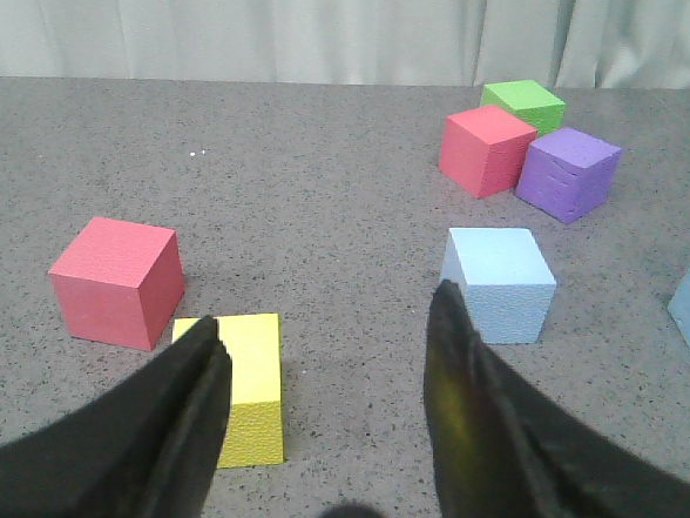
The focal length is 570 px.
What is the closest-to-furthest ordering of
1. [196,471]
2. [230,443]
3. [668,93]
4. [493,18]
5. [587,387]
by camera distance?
[196,471] → [230,443] → [587,387] → [493,18] → [668,93]

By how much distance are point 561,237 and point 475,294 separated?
0.572 feet

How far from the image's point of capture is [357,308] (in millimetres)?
438

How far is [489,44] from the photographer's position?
713 mm

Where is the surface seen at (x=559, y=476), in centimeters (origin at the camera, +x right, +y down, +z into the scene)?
(2.6, 2.6, 7.2)

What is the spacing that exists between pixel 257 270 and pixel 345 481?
0.615ft

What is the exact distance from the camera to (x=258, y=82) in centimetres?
73.7

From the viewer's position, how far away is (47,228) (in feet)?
1.617

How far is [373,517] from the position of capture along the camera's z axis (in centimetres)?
31.9

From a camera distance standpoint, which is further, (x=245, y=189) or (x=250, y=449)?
(x=245, y=189)

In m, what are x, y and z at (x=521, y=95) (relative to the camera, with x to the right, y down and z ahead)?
(0.184, -0.170, 0.597)

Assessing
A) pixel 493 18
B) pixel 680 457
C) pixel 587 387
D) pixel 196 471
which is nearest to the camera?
pixel 196 471

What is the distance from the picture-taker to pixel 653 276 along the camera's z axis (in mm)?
481

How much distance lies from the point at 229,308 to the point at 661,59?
0.660m

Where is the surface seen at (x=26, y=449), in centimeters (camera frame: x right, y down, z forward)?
(-3.8, 2.3, 7.0)

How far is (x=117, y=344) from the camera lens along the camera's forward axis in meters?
0.399

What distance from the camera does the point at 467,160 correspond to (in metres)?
0.548

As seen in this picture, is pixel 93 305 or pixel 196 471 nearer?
pixel 196 471

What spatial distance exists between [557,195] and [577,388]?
19.7cm

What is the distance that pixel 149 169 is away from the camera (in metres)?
0.570

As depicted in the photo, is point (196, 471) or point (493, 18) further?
point (493, 18)

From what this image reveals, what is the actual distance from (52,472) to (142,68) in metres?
0.740

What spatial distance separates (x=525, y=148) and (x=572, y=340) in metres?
0.202
